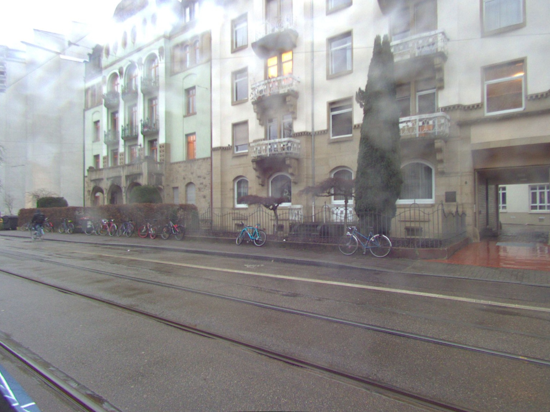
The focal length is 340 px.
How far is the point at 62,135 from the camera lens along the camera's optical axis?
4074cm

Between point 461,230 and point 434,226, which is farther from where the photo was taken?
point 434,226

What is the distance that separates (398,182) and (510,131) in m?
6.21

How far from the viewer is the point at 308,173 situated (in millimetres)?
19569

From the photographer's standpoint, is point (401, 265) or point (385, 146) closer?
point (401, 265)

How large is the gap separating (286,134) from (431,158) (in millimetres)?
8899

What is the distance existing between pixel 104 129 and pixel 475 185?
3167 centimetres

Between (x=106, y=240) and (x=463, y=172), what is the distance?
18229 millimetres

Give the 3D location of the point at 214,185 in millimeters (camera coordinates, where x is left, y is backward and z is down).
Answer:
(4242, -24042, -1393)

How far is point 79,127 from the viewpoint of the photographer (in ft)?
136

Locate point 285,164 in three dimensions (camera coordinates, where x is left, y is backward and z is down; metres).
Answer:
(-0.64, -20.26, -2.37)

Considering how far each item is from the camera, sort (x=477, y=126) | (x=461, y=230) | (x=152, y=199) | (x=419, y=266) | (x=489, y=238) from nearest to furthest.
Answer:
(x=419, y=266) → (x=461, y=230) → (x=477, y=126) → (x=489, y=238) → (x=152, y=199)

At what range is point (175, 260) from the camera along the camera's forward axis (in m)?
11.3

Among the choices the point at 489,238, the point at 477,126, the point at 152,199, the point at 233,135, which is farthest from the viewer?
the point at 233,135

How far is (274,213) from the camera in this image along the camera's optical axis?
20682mm

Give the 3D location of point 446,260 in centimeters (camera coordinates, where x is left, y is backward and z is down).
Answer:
(-507, -1018, 157)

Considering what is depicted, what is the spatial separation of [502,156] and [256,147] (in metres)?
12.3

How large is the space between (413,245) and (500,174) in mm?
11422

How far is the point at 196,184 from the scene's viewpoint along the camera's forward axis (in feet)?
83.7

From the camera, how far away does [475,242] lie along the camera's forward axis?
14.5 meters

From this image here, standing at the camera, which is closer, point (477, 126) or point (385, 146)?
point (385, 146)

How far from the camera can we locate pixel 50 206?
31.1 m

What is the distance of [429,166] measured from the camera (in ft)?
51.4
